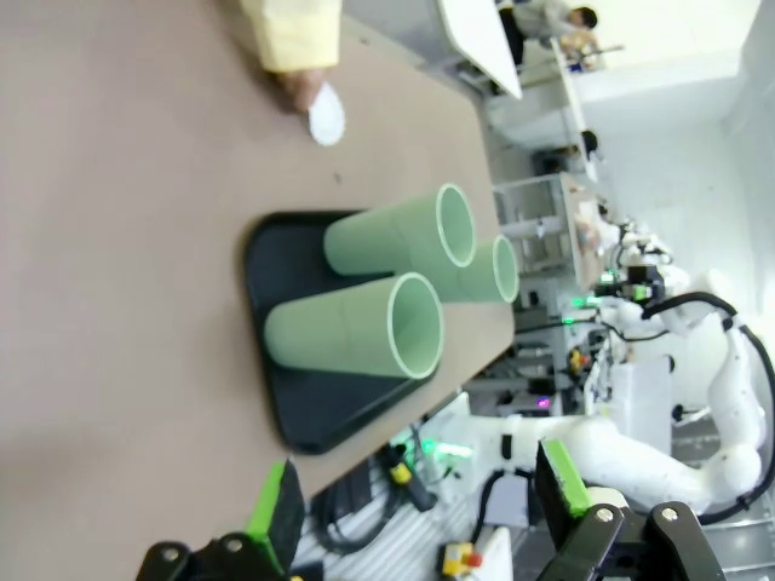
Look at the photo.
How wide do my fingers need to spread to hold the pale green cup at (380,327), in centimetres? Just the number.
7.2
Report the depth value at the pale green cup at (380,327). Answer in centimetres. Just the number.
33.7
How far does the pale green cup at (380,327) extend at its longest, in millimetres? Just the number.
172
